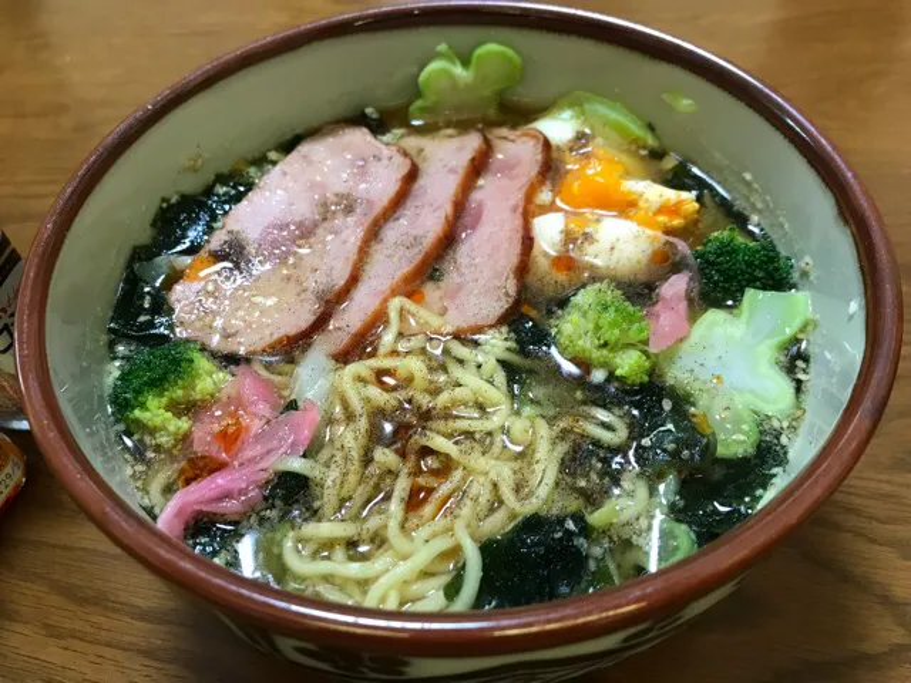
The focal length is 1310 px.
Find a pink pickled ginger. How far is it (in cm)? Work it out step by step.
Pixel: (241, 473)
Opposite edges: (165, 532), (318, 413)
Size in the image = √((318 - 165)² + (532 - 413)²) = 194 px
Actual size ≈ 4.0 cm
Distance from the camera = focal length × actual size / size in the image = 1310 × 4.0 / 194 = 27.0 cm
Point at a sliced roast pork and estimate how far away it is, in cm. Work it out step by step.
Pixel: (292, 244)
Opposite edges: (198, 340), (383, 144)
Size in the image = √((383 - 198)² + (340 - 144)²) = 270 px
Actual size ≈ 6.4 cm
Distance from the camera = focal length × actual size / size in the image = 1310 × 6.4 / 270 = 31.1 cm
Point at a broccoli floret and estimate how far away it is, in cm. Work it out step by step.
Pixel: (739, 366)
Opposite edges: (718, 454), (773, 292)
Size in the image = √((773 - 718)² + (454 - 292)²) = 171 px
Actual size ≈ 3.7 cm
Distance from the camera = focal length × actual size / size in the image = 1310 × 3.7 / 171 = 28.3 cm
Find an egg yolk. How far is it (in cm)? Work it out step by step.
Pixel: (597, 185)
Opposite edges: (561, 182), (635, 194)
Size in the image = √((635 - 561)² + (194 - 182)²) = 75 px
Actual size ≈ 1.8 cm
Distance from the camera = focal length × actual size / size in the image = 1310 × 1.8 / 75 = 31.4 cm
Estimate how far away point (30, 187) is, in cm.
35.6
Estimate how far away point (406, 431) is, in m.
0.280
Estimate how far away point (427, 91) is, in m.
0.338
